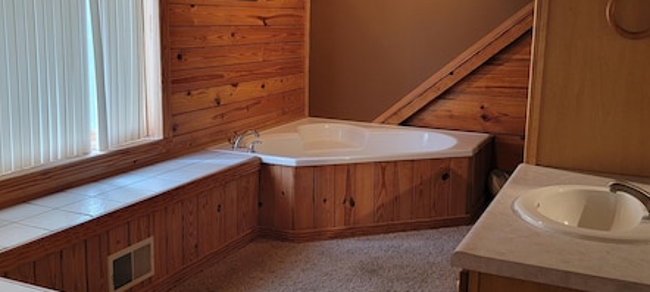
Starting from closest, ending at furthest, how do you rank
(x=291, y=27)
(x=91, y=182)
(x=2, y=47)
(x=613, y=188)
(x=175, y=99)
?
1. (x=613, y=188)
2. (x=2, y=47)
3. (x=91, y=182)
4. (x=175, y=99)
5. (x=291, y=27)

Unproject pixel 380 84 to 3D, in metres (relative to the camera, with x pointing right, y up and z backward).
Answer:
(0.41, 0.46, -4.68)

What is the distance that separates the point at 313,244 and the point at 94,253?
1354mm

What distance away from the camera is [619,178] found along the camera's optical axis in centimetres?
211

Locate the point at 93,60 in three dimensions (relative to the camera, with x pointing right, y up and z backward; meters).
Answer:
(-1.10, 0.41, -2.98)

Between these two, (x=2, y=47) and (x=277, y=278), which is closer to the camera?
(x=2, y=47)

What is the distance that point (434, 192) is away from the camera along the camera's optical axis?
378 cm

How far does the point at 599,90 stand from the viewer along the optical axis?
212 cm

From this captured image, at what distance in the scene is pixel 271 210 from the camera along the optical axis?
364 centimetres

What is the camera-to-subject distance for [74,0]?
9.26 ft

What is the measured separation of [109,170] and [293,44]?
6.58 ft

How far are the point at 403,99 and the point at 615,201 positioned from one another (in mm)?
2749

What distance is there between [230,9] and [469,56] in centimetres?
165

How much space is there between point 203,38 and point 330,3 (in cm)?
138

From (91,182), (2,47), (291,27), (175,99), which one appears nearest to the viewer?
(2,47)

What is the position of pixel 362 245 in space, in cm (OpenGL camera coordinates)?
(21, -55, -352)

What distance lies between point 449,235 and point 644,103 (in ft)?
5.80

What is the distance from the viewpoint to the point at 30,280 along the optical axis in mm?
2227

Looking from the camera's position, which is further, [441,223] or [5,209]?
[441,223]

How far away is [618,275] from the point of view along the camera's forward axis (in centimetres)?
138

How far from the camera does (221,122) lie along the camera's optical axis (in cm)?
393

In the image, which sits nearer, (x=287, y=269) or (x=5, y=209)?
(x=5, y=209)

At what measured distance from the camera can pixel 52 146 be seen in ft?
9.19
